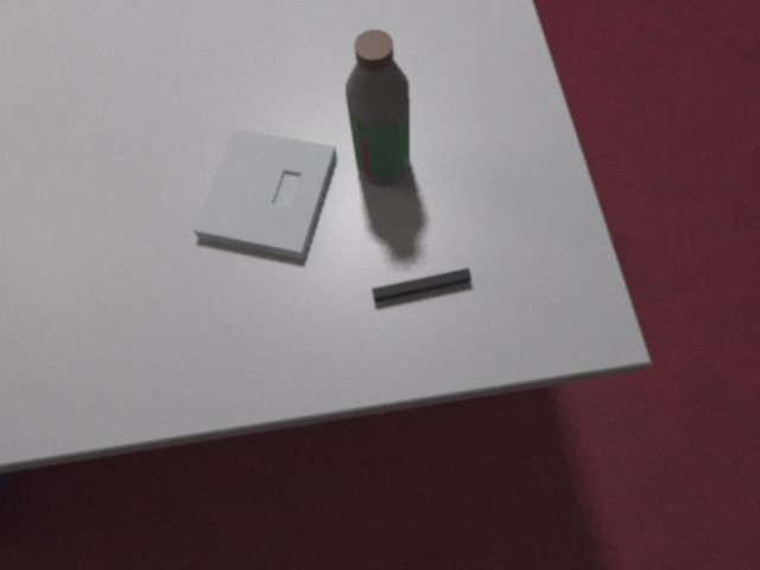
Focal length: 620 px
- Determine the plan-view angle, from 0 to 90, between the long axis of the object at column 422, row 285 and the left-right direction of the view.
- 12°
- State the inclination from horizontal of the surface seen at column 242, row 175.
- 0°
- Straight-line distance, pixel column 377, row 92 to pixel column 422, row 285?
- 17 cm
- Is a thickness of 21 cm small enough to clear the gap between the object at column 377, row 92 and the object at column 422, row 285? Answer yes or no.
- no
